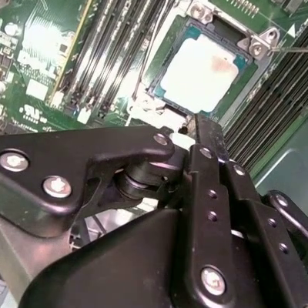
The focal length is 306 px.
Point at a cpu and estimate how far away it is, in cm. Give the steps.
Position in the image: (199, 77)
Opposite edges: (180, 105), (218, 45)
Apparent size = √((218 - 180)² + (105 - 45)²) = 71 px
Actual size ≈ 4.8 cm
Depth = focal length × actual size / apparent size = 306 × 4.8 / 71 = 20.7 cm
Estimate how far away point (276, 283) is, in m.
0.075
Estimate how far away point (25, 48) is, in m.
0.203
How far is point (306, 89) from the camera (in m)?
0.220
